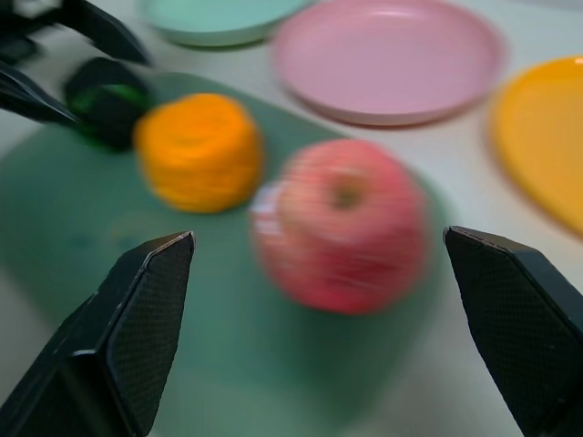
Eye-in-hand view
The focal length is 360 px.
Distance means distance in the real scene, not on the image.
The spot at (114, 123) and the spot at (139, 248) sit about 0.199m from each other.
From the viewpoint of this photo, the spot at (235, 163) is 0.201m away.
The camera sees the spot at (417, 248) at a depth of 0.154m.
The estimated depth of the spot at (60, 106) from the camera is 0.204m.
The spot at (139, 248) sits 0.077m from the camera.
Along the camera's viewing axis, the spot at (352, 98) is 0.285m out.
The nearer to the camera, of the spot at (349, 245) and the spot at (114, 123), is the spot at (349, 245).
